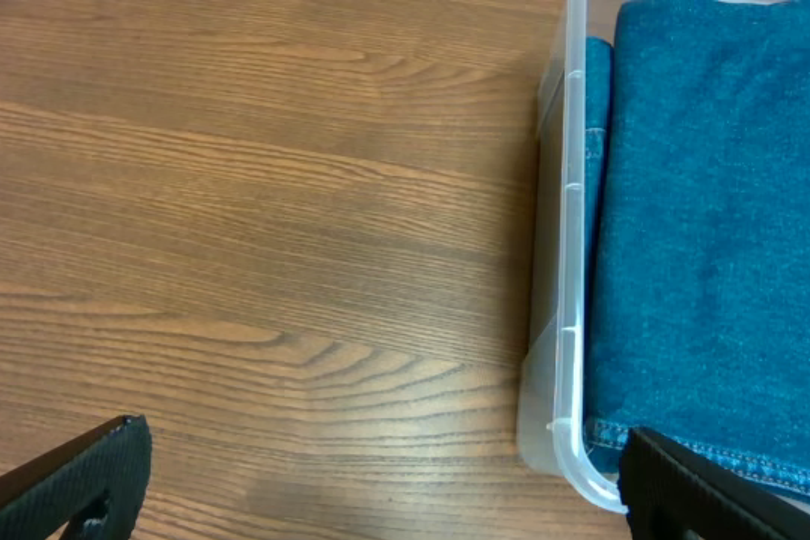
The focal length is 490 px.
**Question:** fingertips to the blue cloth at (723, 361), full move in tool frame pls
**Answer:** 6.8 inches right, then 3.0 inches down, then 5.1 inches forward

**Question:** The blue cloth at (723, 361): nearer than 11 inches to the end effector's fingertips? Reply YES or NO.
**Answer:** YES

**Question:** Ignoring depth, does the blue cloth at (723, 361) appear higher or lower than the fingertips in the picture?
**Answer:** higher

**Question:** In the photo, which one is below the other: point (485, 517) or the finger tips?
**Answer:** point (485, 517)

